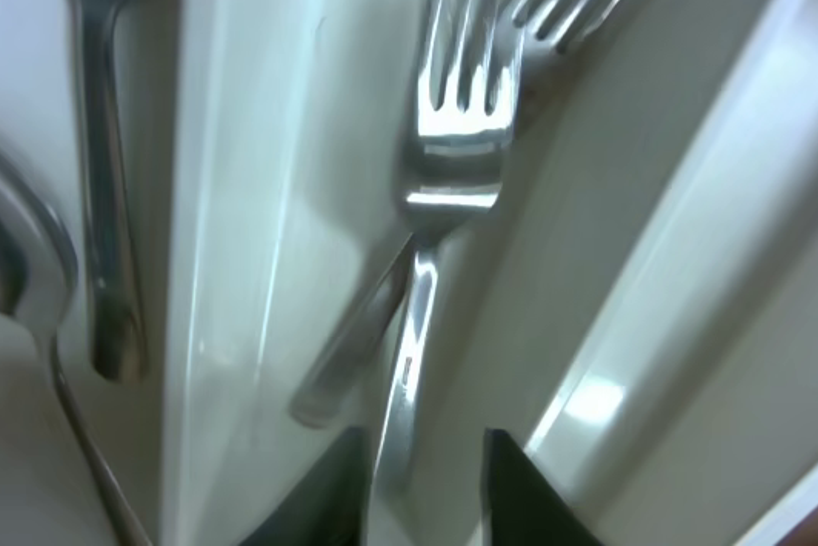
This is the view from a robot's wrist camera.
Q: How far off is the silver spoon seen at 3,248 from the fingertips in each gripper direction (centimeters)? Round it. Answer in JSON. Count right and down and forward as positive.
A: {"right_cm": -12, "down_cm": -2, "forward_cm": 6}
